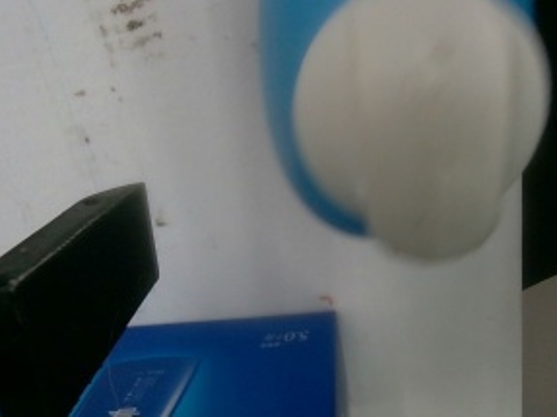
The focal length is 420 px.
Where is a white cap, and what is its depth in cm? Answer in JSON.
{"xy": [422, 90], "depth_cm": 3.8}
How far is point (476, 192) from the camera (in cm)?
3.9
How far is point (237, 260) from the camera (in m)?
0.310
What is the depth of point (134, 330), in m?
0.325
